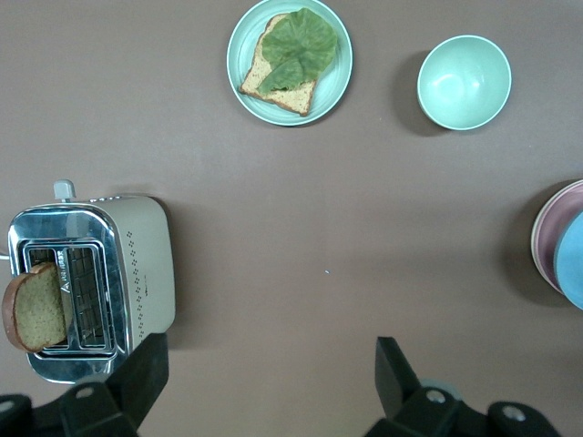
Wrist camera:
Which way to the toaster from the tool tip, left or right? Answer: Left.
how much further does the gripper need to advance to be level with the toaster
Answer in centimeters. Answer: About 28.6 cm.
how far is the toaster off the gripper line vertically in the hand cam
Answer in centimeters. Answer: 1.0 cm up.
